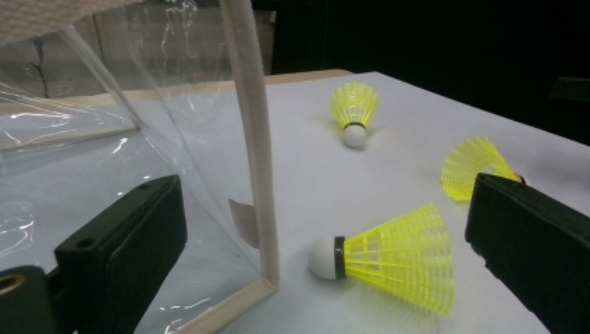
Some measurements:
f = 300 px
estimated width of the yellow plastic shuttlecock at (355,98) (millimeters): 52
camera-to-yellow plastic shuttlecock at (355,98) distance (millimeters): 376
